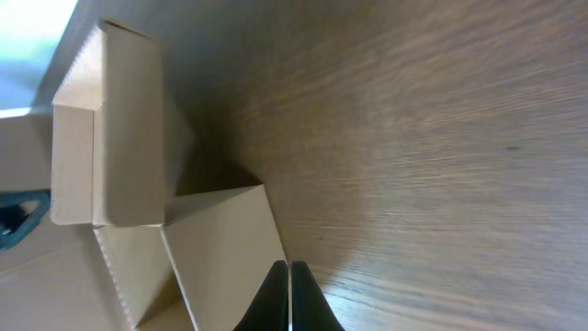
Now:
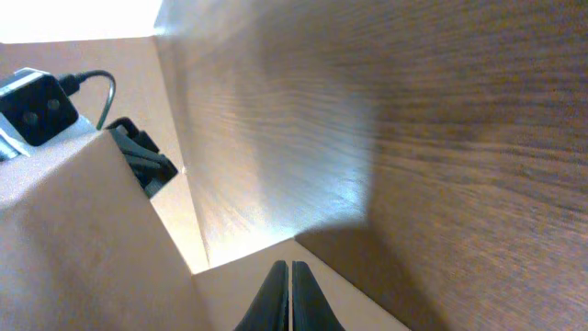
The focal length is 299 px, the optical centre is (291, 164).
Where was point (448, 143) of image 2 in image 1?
[245, 107]
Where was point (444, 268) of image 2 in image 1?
[263, 172]
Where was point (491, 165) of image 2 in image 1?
[259, 109]
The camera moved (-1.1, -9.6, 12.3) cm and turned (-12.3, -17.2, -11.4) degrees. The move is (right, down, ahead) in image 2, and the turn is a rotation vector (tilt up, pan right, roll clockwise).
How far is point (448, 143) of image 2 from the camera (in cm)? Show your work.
Same point in image 1: (245, 107)
Lens distortion: small
With the camera's turn undone = (245, 107) rotated by (12.3, 17.2, 11.4) degrees = (355, 37)
Disparity in y = 37 - 143 = -106 px
Pixels from centre = 37 - 164 = -127 px
Depth = (focal length * move down - pixels from centre * move ahead) / disparity = (299 * (-9.6) - (-127) * 12.3) / (-106) = (-2870.4 - (-1562.1)) / (-106) = -1308.3 / (-106) = 12.3 cm
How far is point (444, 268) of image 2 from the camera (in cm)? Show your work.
Same point in image 1: (263, 172)
Lens distortion: small
With the camera's turn undone = (263, 172) rotated by (12.3, 17.2, 11.4) degrees = (359, 110)
Disparity in y = 110 - 268 = -158 px
Pixels from centre = 110 - 164 = -54 px
Depth = (focal length * move down - pixels from centre * move ahead) / disparity = (299 * (-9.6) - (-54) * 12.3) / (-158) = (-2870.4 - (-664.2)) / (-158) = -2206.2 / (-158) = 14.0 cm
